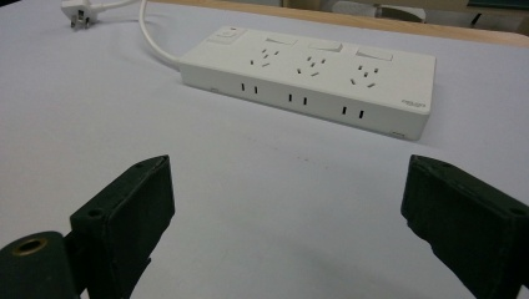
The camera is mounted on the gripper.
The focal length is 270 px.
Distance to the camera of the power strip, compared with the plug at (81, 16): closer.
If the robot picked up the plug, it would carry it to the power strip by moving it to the right in the frame.
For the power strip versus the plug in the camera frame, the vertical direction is down.
